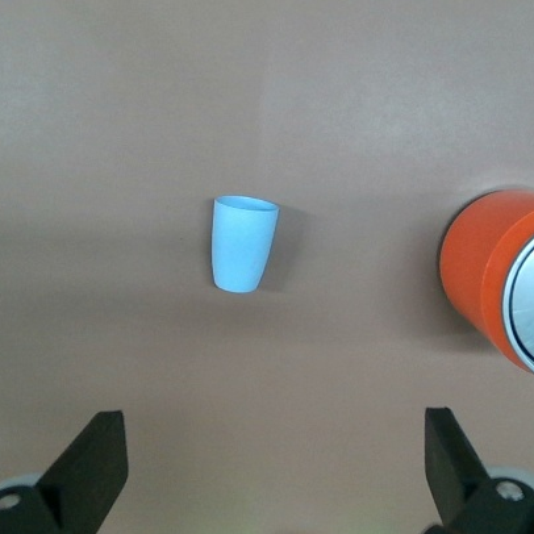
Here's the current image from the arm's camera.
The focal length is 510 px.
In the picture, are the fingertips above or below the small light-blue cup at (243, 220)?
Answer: below
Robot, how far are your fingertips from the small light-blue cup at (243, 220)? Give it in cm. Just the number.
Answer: 42.8
